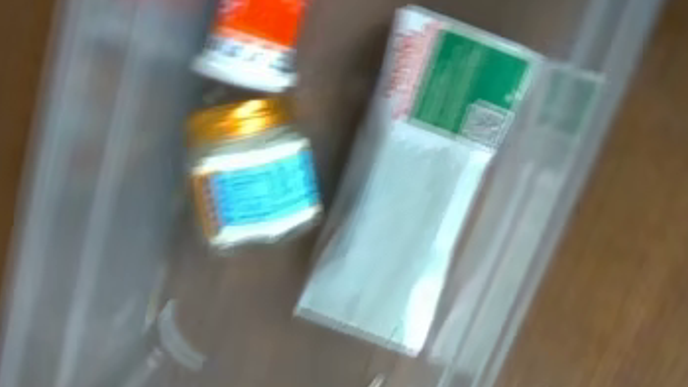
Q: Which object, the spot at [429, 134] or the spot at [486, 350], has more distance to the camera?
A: The spot at [486, 350].
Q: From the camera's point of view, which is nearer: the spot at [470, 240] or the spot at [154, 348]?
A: The spot at [470, 240].
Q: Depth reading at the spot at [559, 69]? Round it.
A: About 24 centimeters.
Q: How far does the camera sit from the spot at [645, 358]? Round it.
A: About 27 centimeters.
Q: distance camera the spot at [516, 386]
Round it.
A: About 28 centimeters.
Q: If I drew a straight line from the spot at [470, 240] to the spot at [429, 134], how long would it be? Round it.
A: About 4 centimeters.
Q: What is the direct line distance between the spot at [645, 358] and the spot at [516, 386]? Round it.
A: About 6 centimeters.
